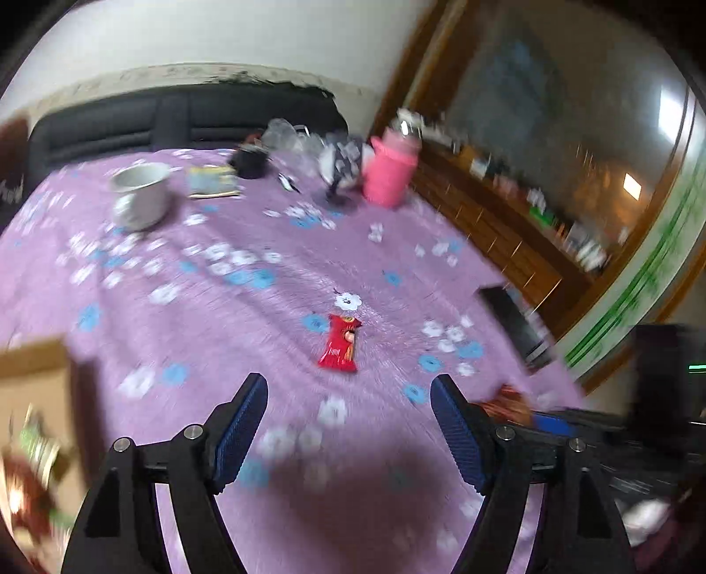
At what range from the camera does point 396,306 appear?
1.022 feet

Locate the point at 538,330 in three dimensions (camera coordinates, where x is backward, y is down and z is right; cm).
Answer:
(-37.3, 4.3, 32.0)

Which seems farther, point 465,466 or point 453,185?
point 453,185

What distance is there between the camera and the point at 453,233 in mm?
511

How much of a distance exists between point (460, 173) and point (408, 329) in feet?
3.17

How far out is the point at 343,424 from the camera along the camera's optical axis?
0.20 m

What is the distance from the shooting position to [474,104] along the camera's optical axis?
1031mm

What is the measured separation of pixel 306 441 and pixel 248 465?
0.05 meters

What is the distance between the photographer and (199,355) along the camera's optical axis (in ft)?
0.63

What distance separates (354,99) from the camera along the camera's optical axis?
55.80 inches

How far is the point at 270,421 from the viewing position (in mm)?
180

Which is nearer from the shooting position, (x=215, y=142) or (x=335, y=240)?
(x=335, y=240)

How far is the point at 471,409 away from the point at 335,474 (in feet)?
0.42

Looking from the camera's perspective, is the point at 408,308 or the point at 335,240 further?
the point at 335,240

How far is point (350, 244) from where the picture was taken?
0.37m

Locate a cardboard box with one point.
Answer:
[31,397]

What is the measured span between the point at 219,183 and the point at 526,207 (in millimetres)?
1042

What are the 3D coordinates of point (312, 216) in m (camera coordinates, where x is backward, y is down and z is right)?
(-0.390, -0.132, -0.055)

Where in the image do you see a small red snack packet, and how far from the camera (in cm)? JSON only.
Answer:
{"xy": [339, 349], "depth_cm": 23.6}
